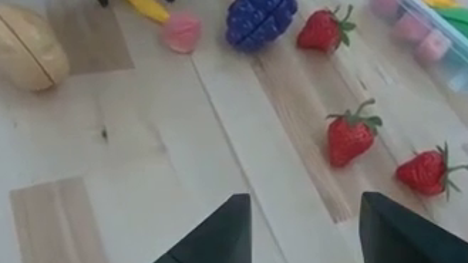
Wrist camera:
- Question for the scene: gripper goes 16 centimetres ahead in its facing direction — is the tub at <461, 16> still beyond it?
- Yes
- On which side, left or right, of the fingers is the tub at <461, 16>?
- It's right for the tub at <461, 16>.
